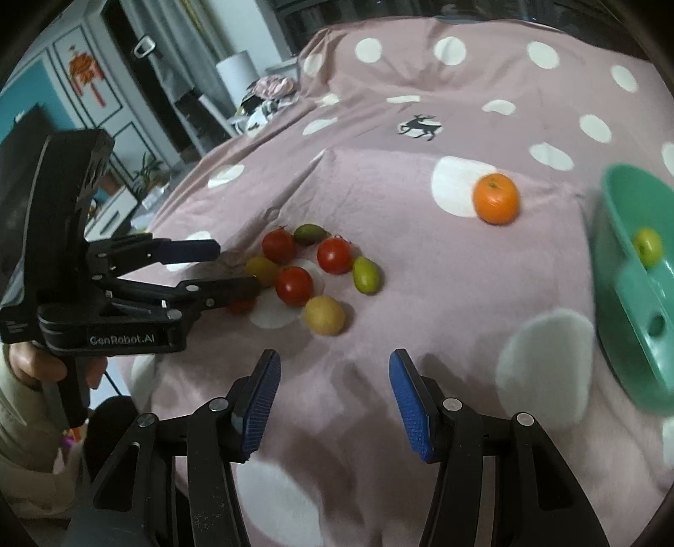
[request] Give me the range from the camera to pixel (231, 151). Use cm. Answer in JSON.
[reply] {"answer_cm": 44.2}
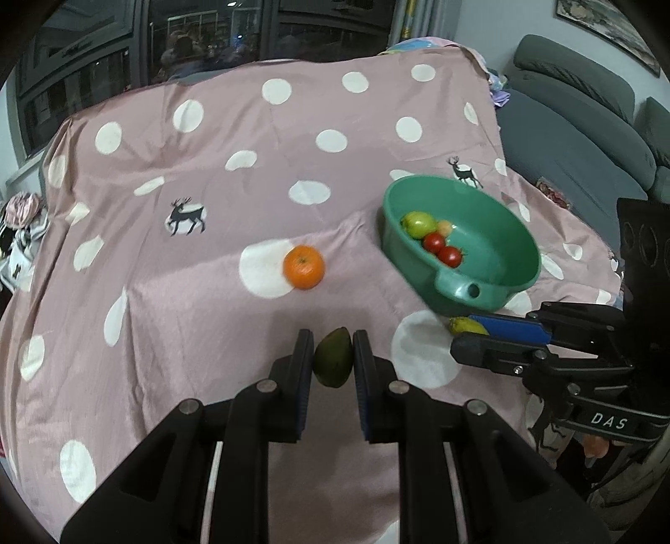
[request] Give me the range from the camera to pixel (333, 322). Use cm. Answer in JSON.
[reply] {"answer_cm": 24.4}
